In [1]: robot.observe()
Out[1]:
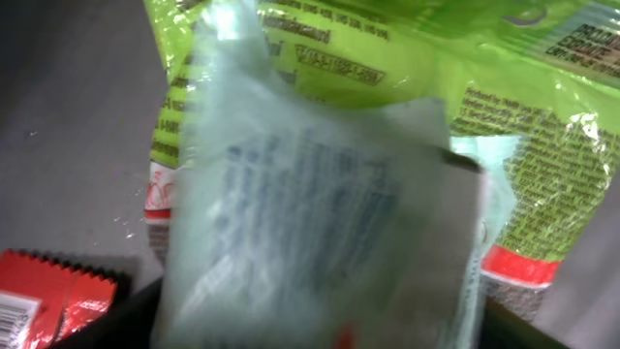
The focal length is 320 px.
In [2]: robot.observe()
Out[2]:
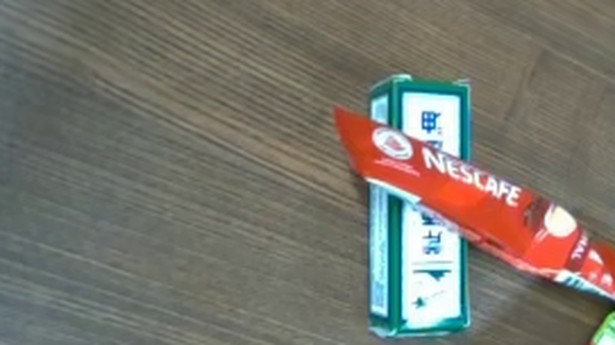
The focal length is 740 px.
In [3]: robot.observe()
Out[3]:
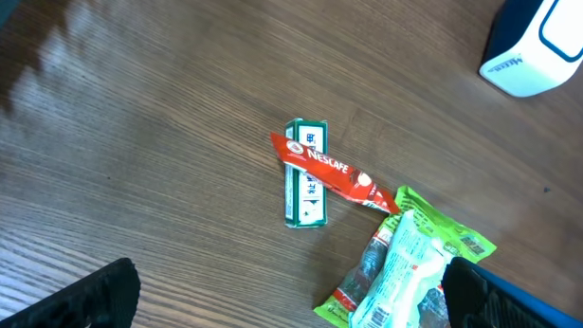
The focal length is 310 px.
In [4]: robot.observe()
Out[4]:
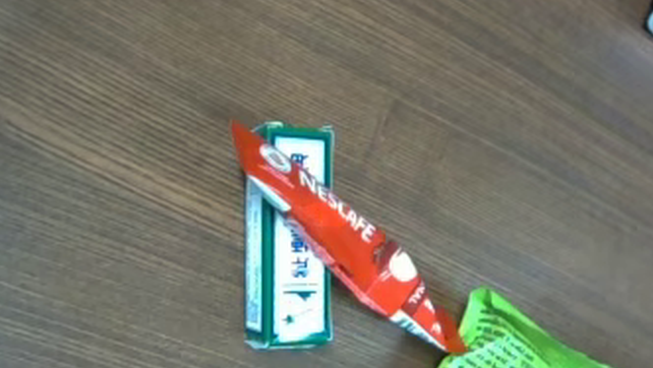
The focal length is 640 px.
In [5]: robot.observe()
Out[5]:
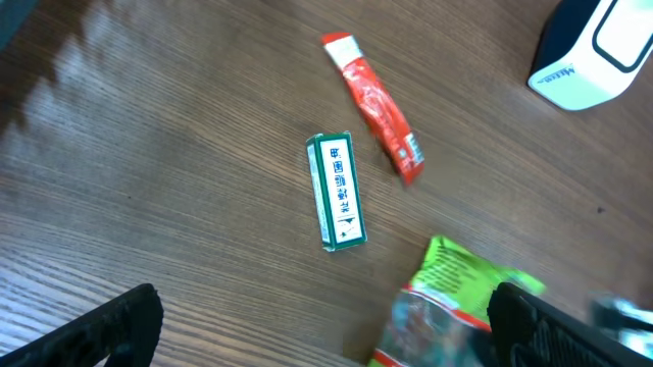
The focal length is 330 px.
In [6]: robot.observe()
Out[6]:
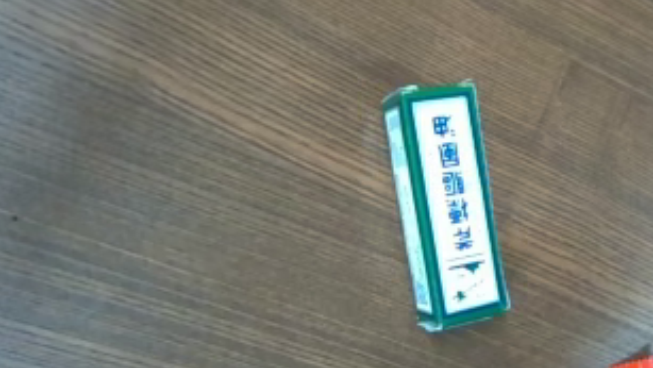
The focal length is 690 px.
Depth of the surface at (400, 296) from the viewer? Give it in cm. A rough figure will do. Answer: Approx. 29 cm.
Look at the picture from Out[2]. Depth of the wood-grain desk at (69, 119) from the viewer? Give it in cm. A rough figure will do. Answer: Approx. 27 cm.
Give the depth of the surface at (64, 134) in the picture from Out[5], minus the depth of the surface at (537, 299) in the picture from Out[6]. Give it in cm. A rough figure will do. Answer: -7 cm.
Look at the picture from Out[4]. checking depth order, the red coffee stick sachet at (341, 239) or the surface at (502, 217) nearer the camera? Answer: The red coffee stick sachet at (341, 239).
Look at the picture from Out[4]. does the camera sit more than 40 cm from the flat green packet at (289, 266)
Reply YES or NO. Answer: NO.
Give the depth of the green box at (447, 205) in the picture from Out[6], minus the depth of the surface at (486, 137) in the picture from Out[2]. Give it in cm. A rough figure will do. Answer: -4 cm.
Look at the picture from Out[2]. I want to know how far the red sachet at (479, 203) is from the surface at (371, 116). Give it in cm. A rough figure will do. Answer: Approx. 5 cm.
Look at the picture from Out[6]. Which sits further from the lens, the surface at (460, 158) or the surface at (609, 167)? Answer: The surface at (609, 167).
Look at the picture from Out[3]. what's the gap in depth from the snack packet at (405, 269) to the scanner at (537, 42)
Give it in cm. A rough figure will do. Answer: Approx. 6 cm.
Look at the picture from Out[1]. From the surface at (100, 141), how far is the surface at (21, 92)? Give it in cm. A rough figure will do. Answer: Approx. 2 cm.
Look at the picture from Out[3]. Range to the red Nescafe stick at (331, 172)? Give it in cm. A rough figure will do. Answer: Approx. 28 cm.
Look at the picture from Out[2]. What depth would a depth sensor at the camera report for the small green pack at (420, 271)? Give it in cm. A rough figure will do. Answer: Approx. 27 cm.
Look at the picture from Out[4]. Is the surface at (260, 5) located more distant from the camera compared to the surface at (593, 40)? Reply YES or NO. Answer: NO.
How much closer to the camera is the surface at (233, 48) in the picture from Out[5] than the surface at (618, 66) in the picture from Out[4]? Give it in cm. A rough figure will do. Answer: 13 cm.
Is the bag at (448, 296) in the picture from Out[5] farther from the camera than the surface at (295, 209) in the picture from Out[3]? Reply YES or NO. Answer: YES.
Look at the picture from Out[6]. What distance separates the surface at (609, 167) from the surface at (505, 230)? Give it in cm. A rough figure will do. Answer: Approx. 6 cm.
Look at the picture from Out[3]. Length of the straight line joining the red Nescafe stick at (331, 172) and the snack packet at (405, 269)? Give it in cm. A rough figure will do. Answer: Approx. 11 cm.
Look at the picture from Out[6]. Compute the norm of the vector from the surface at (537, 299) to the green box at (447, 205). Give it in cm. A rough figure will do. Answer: Approx. 7 cm.
